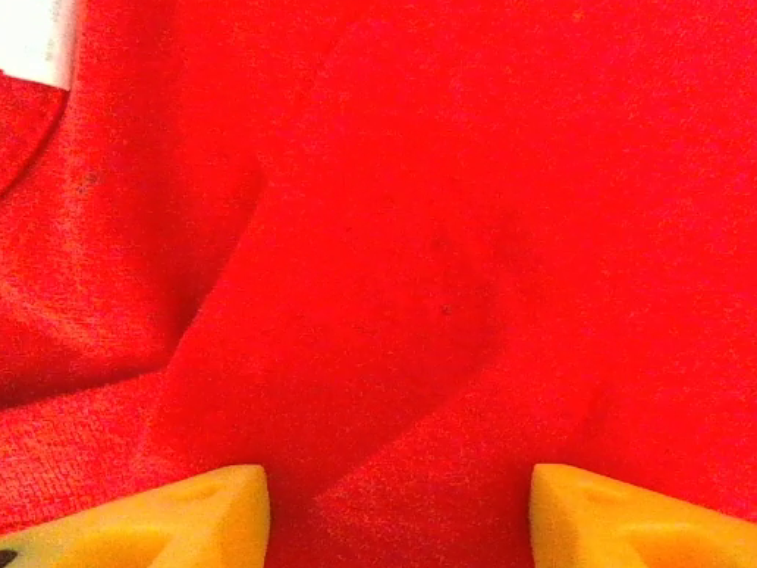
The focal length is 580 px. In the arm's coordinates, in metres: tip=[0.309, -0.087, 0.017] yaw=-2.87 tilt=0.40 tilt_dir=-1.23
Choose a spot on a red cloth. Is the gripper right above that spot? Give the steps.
Red cloth: pixel (402, 217)
Where the gripper would land: (396, 497)
Gap right in the picture: about 0.001 m
Gap up in the picture: about 0.044 m
Picture right, in the arm's axes = (cos(yaw), sin(yaw)) = (cos(-2.87), sin(-2.87)) = (-0.963, -0.268)
Picture up, in the arm's axes = (-sin(yaw), cos(yaw)) = (0.268, -0.963)
Move = gap right * picture right + gap up * picture up = 0.001 * (-0.963, -0.268) + 0.044 * (0.268, -0.963) = (0.011, -0.043) m
Target = tip + move = (0.309, -0.087) + (0.011, -0.043) = (0.320, -0.130) m
Length of the move = sqrt(0.011^2 + (-0.043)^2) = 0.044 m
Lined up (within 0.02 m)? 0.044 >= 0.02, so no
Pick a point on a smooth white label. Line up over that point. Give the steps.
Smooth white label: pixel (31, 19)
Where the gripper would land: (396, 497)
Gap right in the picture: about -0.054 m
Gap up in the picture: about 0.074 m
Picture right, in the arm's axes = (cos(yaw), sin(yaw)) = (cos(-2.87), sin(-2.87)) = (-0.963, -0.268)
Picture up, in the arm's axes = (-sin(yaw), cos(yaw)) = (0.268, -0.963)
Move = gap right * picture right + gap up * picture up = -0.054 * (-0.963, -0.268) + 0.074 * (0.268, -0.963) = (0.072, -0.057) m
Target = tip + move = (0.309, -0.087) + (0.072, -0.057) = (0.381, -0.144) m
Length of the move = sqrt(0.072^2 + (-0.057)^2) = 0.092 m
Lined up before the move (within 0.02 m)? 0.092 >= 0.02, so no
